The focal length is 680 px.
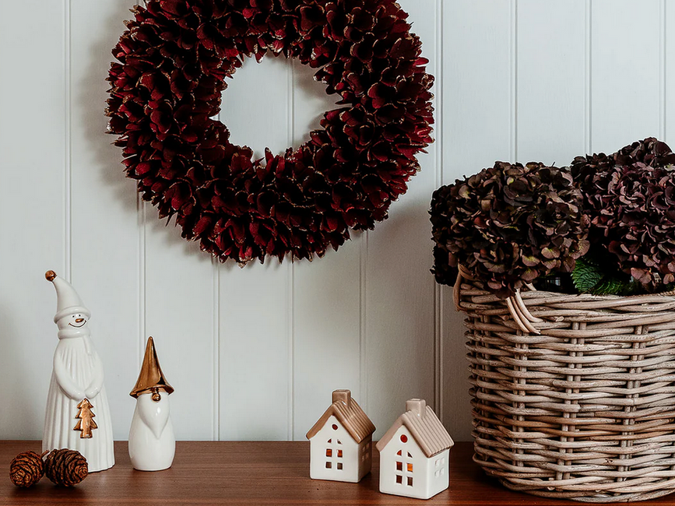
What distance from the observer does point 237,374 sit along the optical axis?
1111 millimetres

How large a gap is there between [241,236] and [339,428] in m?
0.33

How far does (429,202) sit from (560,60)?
31 centimetres

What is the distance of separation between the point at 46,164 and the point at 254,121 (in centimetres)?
35

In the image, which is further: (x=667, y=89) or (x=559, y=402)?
(x=667, y=89)

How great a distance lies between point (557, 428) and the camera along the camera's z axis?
82 cm

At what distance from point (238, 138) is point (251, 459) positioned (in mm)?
501

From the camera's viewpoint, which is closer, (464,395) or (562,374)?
(562,374)

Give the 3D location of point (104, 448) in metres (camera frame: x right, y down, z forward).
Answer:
(-0.32, 0.27, 0.96)

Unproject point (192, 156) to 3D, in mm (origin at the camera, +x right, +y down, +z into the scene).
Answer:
(-220, -146, 1036)

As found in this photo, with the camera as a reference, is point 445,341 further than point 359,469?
Yes

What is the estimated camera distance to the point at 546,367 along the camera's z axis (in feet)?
2.64

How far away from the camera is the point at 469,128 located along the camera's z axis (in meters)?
1.09

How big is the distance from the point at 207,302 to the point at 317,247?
21 cm

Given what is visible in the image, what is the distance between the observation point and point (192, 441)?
1103 millimetres

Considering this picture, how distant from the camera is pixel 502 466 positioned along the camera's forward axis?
0.85 meters

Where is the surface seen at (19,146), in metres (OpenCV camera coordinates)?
(-0.52, -0.18, 1.13)

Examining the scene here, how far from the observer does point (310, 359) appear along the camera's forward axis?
110 centimetres

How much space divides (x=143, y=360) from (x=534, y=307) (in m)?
0.56

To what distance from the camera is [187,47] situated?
1022 mm

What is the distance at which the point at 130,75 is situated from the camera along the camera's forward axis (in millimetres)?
1034
